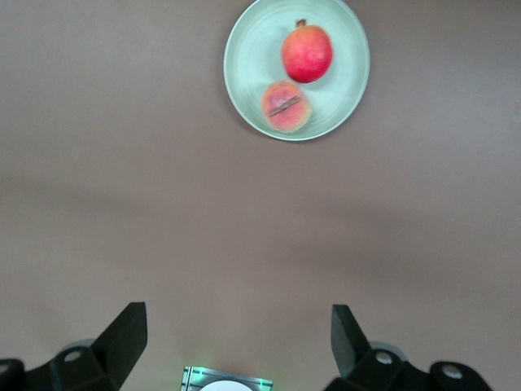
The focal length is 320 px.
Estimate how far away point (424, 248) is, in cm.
59.0
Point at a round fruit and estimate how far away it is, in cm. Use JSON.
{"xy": [306, 52], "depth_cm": 44.7}
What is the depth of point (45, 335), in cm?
65.3
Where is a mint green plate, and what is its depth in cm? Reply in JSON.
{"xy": [254, 65], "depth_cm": 50.9}
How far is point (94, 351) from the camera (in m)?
0.11
